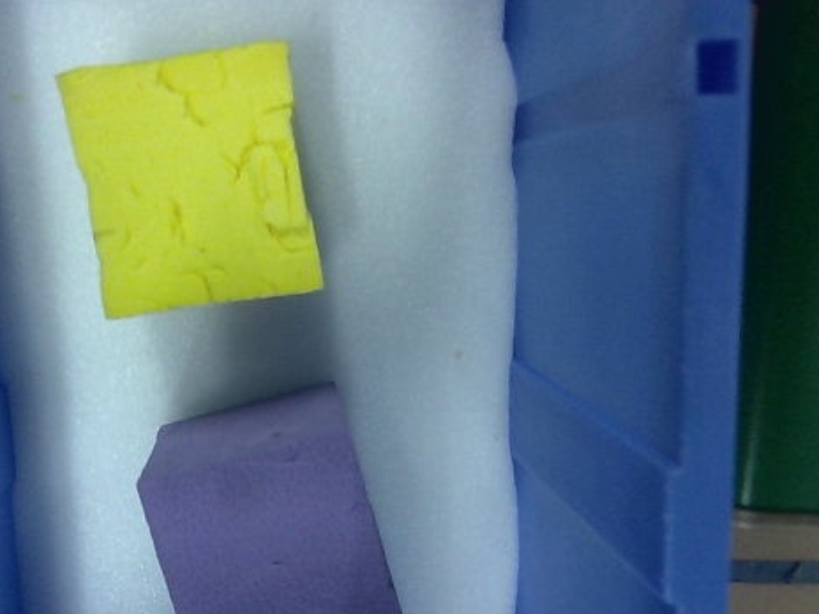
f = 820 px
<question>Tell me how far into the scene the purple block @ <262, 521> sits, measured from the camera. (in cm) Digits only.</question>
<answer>21.9</answer>
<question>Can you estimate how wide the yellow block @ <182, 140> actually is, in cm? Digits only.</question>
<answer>5.1</answer>
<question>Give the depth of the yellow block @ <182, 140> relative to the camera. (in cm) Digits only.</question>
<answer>19.9</answer>
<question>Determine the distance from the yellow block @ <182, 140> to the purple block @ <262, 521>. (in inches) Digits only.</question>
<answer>4.0</answer>
